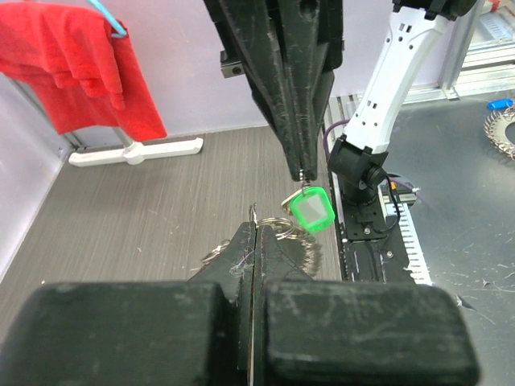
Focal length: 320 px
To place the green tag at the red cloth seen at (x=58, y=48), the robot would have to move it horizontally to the left in the image.
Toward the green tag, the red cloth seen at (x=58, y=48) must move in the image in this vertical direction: down.
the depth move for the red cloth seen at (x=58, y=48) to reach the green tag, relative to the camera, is closer
